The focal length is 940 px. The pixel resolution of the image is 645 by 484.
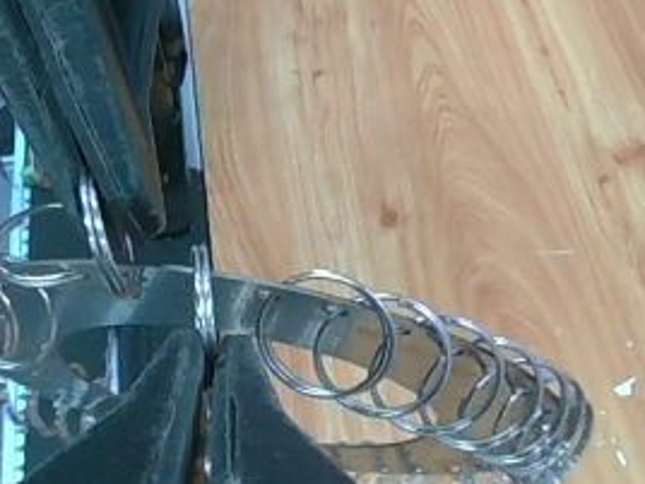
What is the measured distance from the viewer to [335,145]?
2.098 feet

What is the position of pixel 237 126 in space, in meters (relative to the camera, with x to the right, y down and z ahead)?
(-0.060, -0.080, 0.650)

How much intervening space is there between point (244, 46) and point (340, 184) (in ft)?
0.469

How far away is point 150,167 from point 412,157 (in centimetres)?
49.4

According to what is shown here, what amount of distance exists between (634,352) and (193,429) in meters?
0.494

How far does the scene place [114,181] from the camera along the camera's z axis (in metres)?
0.143

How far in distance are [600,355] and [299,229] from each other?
196mm

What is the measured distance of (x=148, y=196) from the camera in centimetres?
14.5

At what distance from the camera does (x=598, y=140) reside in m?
0.637

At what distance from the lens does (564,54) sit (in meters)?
0.678

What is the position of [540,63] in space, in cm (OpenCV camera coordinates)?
(15.3, -12.6, 67.5)

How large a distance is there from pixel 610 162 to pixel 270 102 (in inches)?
9.13

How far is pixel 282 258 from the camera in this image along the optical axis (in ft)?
1.948

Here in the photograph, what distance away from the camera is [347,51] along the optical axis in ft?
2.247

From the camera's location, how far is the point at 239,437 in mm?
99

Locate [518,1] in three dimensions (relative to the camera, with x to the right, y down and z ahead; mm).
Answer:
(145, -179, 707)

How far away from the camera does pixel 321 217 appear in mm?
609
